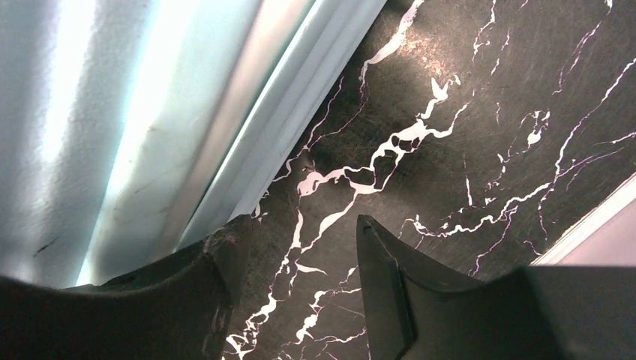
farther from lens, the surface at x=519, y=133 or the surface at x=211, y=96: the surface at x=519, y=133
the surface at x=206, y=174 → the surface at x=418, y=315 length: 92 mm
closer one (the surface at x=418, y=315, the surface at x=406, y=227): the surface at x=418, y=315
3D distance between the surface at x=406, y=227 and the surface at x=519, y=133: 84 mm
closer to viewer the surface at x=590, y=160 vs the surface at x=206, y=174: the surface at x=206, y=174
distance the surface at x=211, y=96 to the surface at x=130, y=76: 26 mm
distance camera to the surface at x=130, y=76: 79 mm
